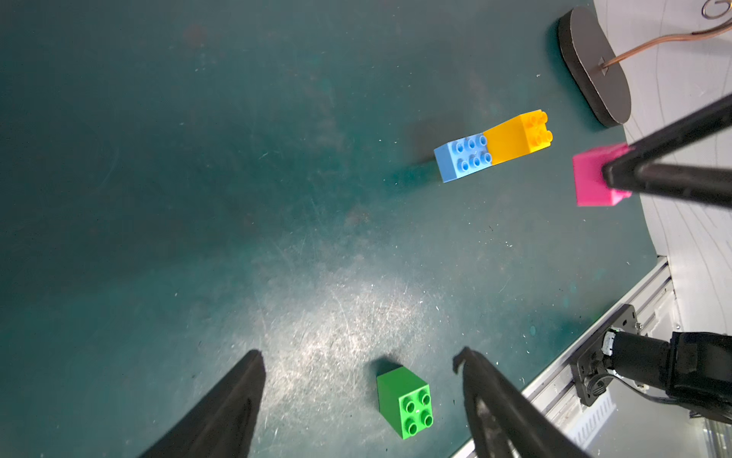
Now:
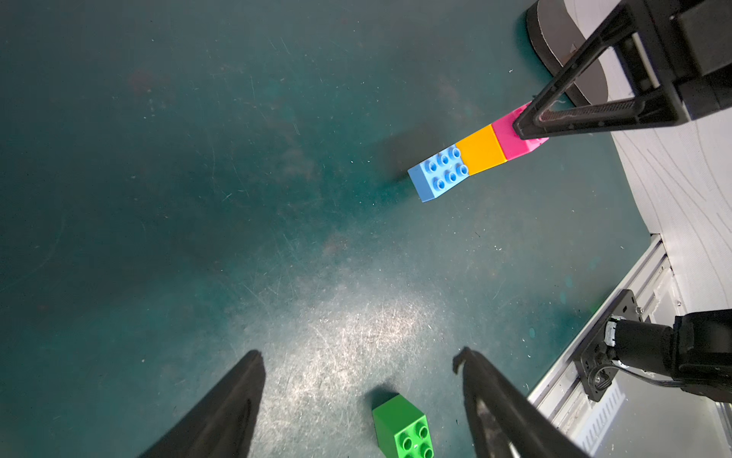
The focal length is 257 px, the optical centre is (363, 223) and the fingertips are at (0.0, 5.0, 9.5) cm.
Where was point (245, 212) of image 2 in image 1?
[278, 172]
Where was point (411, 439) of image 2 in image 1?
[414, 403]
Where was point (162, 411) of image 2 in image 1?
[189, 343]
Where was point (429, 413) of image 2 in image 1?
[431, 387]
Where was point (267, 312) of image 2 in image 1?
[290, 268]
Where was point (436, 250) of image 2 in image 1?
[450, 237]
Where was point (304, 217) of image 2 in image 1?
[332, 185]
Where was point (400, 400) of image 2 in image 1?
[404, 370]
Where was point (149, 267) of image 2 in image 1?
[189, 210]
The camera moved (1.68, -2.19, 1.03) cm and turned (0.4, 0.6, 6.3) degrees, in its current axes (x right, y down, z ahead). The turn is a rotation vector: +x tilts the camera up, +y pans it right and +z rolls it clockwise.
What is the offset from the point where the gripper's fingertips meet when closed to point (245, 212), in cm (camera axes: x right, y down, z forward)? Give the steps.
In image 1: (278, 172)
Lens distortion: small, but non-square pixels can throw off triangulation
Depth ≈ 20.4 cm
Right of the camera = (x - centre x) · depth / focal length = (245 - 363) · 20.4 / 257 = -9.4 cm
Down from the camera = (y - centre y) · depth / focal length = (212 - 223) · 20.4 / 257 = -0.9 cm
Offset = (right, down, depth) - fingertips = (-9.4, -0.9, 20.4) - (0.0, 5.0, 9.5) = (-9.4, -5.9, 10.9) cm
If I closed now, would that point be between the fingertips? no
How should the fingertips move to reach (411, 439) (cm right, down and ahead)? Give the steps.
In image 1: (414, 403)
Lens distortion: small
With the camera's turn undone = (414, 403) rotated by (-0.4, -0.6, -6.3) degrees = (431, 399)
Parallax in y = 399 - 439 = -40 px
Pixels from centre = 399 - 223 = 176 px
Depth = (focal length · move down - pixels from centre · move ahead) / parallax = (257 · (-2.19) - 176 · 1.03) / (-40) = (-562.83 - 181.28) / (-40) = -744.11 / (-40) = 18.6 cm
Right of the camera ≈ 3.6 cm
Down from the camera ≈ 14.7 cm
Offset = (right, down, depth) - fingertips = (3.6, 14.7, 18.6) - (0.0, 5.0, 9.5) = (3.6, 9.7, 9.1) cm
If I closed now, would that point be between the fingertips? no
